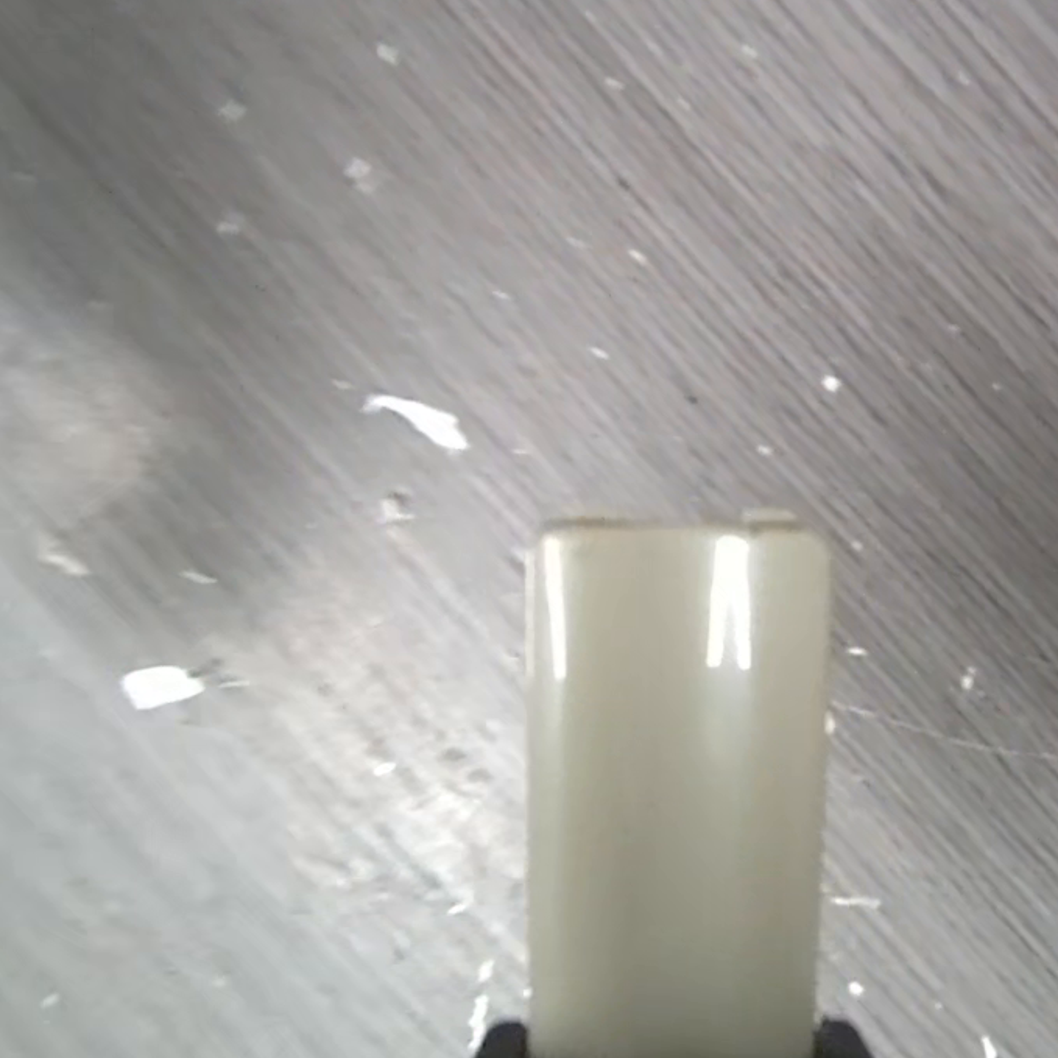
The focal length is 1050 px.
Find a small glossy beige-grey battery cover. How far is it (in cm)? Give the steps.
Position in the image: (678, 617)
Endpoints: (530, 892), (817, 892)
Size in pixels = 817 − 530 = 287 px
Actual size ≈ 2.3 cm
Depth = focal length × actual size / size in pixels = 1050 × 2.3 / 287 = 8.4 cm
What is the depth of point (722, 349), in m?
0.17
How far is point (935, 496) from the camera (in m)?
0.17
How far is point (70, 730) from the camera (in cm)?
17.5
